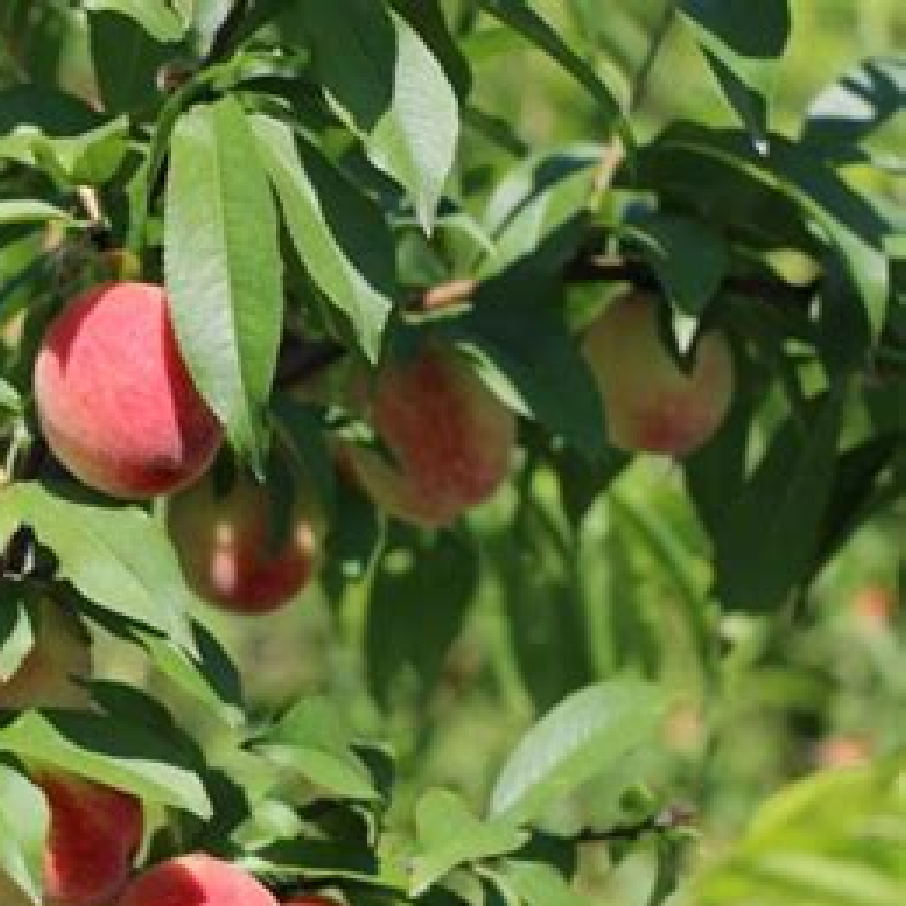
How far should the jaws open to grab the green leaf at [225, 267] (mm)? 33 mm
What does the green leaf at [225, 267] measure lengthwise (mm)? 105 mm
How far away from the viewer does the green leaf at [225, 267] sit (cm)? 122 cm
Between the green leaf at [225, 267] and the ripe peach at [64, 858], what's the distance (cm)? 19 cm
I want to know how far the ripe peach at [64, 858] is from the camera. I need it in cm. 127 cm
